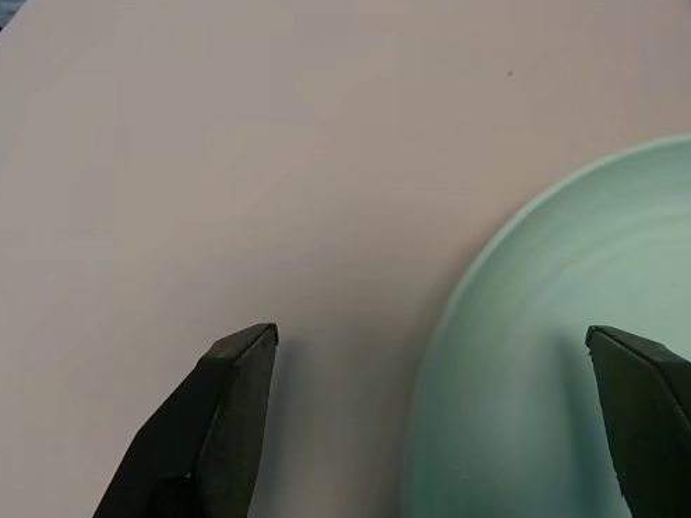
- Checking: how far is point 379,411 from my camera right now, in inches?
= 5.8
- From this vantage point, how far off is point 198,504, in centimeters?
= 7.5
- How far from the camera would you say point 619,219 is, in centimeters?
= 16.1
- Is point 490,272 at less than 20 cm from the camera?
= Yes
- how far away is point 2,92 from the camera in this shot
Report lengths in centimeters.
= 20.6
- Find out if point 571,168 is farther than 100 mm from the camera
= Yes
